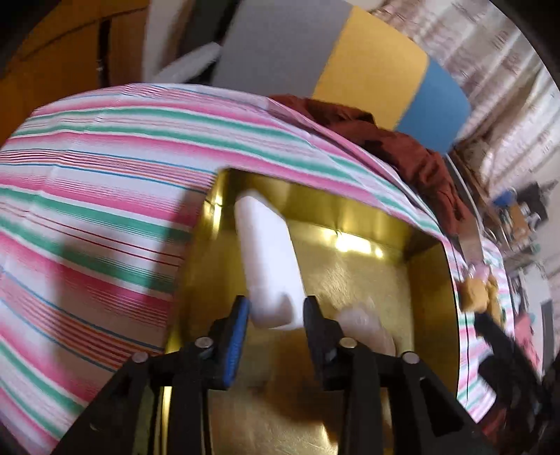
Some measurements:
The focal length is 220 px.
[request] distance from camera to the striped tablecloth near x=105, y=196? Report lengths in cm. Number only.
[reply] 16.5
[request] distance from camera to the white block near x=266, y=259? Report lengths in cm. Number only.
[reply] 13.6
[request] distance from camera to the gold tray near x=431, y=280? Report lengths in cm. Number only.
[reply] 21.7
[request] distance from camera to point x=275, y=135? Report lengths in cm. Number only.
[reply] 26.9
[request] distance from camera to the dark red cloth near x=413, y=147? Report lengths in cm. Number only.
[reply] 33.1
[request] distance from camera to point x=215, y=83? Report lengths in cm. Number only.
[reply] 61.5
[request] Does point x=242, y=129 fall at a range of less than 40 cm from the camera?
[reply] yes
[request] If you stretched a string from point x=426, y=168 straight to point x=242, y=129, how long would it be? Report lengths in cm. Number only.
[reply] 34.3
